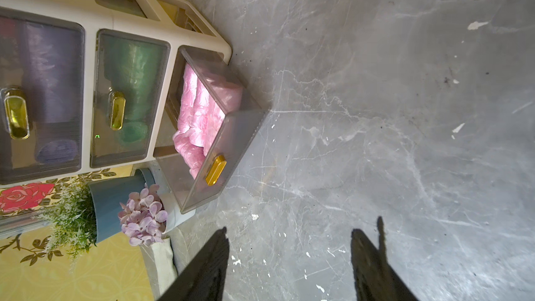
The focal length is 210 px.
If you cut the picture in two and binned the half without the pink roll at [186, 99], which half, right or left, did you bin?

right

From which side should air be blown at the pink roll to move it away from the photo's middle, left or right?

right

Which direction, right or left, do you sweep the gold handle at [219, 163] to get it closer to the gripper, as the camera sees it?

right

